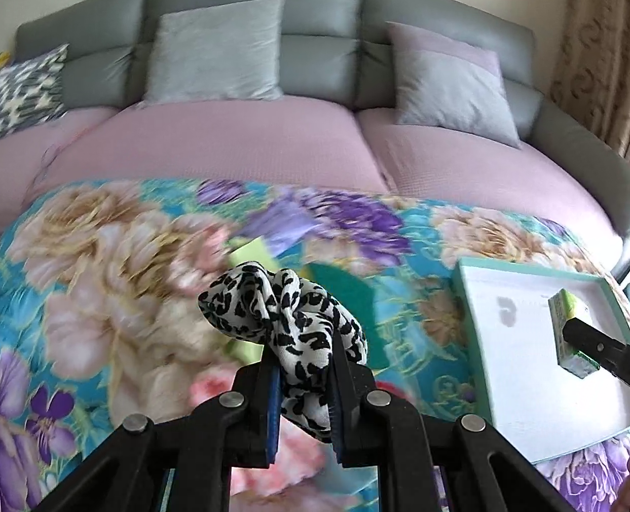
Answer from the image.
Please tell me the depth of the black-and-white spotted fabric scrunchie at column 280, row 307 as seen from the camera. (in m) It's about 0.10 meters away.
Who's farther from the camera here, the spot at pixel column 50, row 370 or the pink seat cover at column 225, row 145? The pink seat cover at column 225, row 145 is farther.
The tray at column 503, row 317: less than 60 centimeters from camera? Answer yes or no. yes
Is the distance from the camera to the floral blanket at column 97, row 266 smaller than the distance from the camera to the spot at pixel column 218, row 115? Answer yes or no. yes
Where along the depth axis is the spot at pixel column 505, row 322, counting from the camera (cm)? Close to 30 centimeters.
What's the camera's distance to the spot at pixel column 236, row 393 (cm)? About 8 centimeters.
